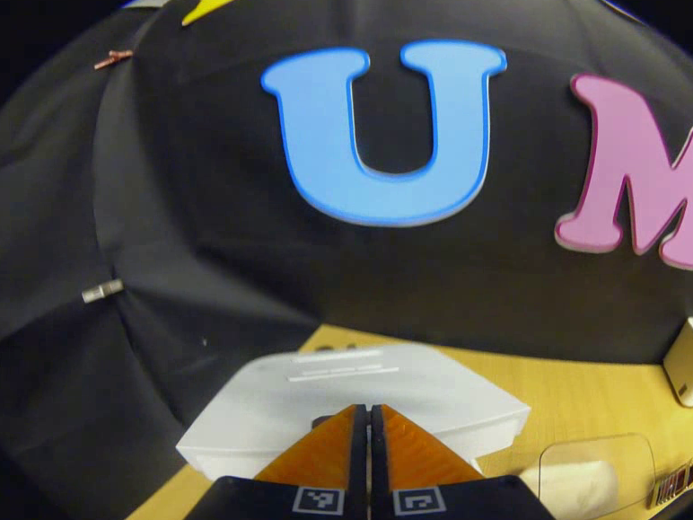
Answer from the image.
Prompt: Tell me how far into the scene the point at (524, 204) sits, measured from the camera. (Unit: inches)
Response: around 13.2 inches

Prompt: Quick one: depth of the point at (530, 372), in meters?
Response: around 0.487 meters

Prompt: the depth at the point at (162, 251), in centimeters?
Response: around 57.4 centimeters

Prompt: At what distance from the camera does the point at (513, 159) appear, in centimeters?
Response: around 31.0 centimeters

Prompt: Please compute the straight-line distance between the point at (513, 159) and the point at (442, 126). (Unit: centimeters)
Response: around 10.4 centimeters

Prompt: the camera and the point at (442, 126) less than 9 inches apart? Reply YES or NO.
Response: NO

